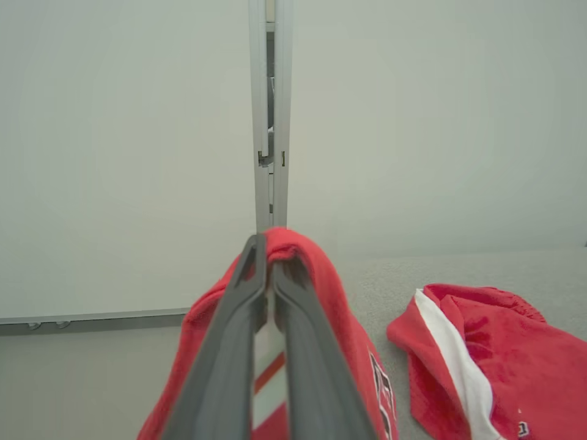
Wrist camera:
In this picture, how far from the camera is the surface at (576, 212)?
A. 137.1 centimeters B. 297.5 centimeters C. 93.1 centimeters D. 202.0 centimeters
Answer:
C
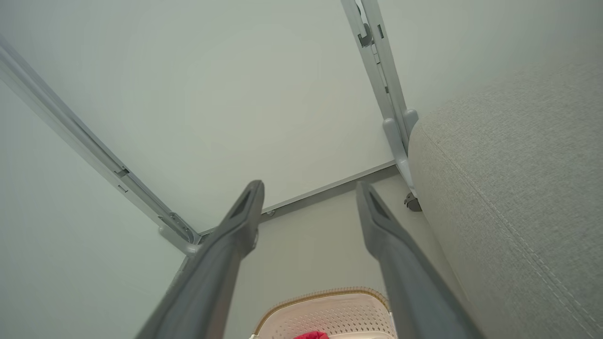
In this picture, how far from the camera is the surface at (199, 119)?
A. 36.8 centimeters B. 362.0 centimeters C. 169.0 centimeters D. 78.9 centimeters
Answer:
D
